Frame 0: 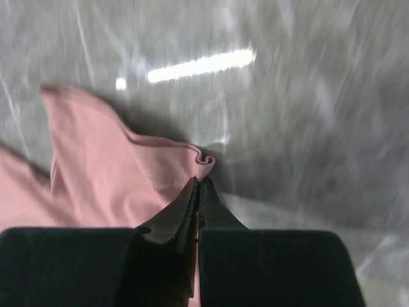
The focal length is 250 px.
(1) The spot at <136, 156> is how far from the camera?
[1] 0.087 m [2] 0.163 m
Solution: 2
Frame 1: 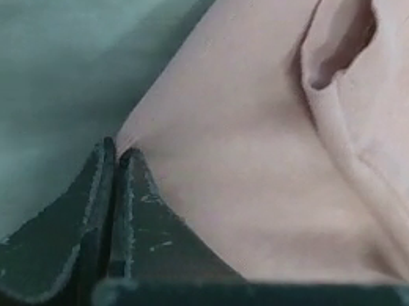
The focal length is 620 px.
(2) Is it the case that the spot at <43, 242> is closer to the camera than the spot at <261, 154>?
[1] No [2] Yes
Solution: 2
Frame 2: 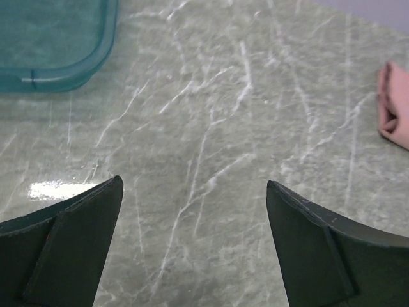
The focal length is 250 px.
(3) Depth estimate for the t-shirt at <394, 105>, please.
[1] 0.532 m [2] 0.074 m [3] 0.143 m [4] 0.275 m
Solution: 1
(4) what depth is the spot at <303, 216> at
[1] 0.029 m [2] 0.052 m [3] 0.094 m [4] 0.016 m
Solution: 3
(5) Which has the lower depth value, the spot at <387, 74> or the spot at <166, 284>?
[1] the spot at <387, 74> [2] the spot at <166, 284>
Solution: 2
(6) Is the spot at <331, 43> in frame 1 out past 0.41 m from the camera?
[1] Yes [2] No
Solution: 2
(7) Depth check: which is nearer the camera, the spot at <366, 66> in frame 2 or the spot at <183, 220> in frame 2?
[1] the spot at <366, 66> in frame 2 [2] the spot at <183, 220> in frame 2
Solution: 2
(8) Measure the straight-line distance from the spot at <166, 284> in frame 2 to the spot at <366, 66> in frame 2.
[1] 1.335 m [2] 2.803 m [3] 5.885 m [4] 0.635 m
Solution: 4
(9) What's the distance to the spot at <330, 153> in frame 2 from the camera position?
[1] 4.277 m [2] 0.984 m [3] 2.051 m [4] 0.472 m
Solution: 4
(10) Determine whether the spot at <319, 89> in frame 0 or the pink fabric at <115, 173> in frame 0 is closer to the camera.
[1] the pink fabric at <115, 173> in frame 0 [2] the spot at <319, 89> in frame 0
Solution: 2
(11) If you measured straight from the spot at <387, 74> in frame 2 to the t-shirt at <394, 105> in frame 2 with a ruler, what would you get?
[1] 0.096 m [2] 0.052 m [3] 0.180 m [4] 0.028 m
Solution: 1
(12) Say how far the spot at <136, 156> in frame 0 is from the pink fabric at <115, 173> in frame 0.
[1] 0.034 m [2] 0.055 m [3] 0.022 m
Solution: 1
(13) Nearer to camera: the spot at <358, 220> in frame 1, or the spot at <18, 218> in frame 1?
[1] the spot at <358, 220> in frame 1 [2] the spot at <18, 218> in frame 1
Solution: 2
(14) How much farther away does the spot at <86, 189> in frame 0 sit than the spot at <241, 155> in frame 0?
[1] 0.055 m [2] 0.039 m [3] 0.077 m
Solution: 3
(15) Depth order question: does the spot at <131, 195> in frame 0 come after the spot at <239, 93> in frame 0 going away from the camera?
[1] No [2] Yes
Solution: 2
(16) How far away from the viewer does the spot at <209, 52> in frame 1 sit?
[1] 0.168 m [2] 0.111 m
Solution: 1
